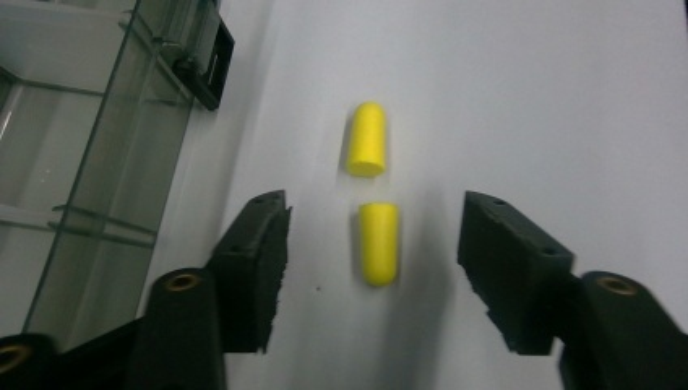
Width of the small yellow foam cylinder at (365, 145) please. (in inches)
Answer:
0.4 inches.
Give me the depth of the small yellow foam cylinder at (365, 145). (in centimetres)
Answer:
11.0 centimetres.
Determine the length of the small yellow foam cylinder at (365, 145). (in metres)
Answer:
0.024 metres.
